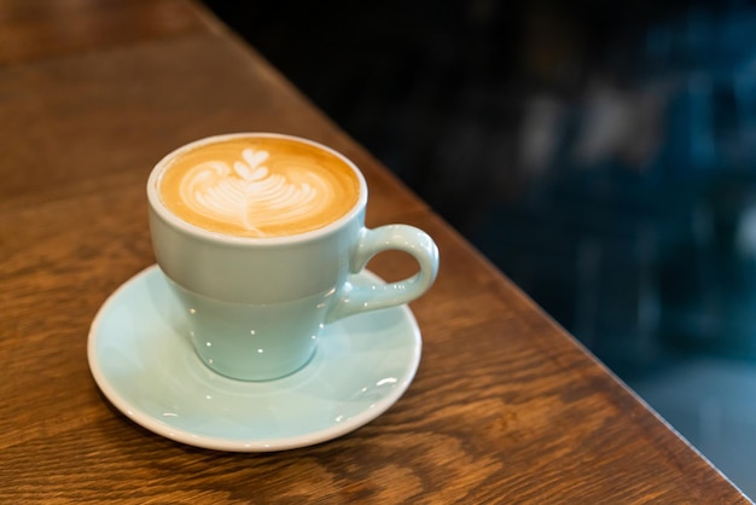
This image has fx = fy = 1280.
Of the latte coffee and the saucer at (239, 406), name the bigger one. -> saucer
What's the minimum gripper opening that fits around the coffee cup at (271, 249), in mm? A rough figure will do. Leave out the unit. -> 106
How far does the coffee cup at (271, 249) sit from the latte coffee at (259, 186), in mm? A rough figure will do. Leave out the unit. -> 52
What's the span of the cup rim at (237, 238) along its longest direction, in mm? A rough figure will do. Leave out the unit. -> 90
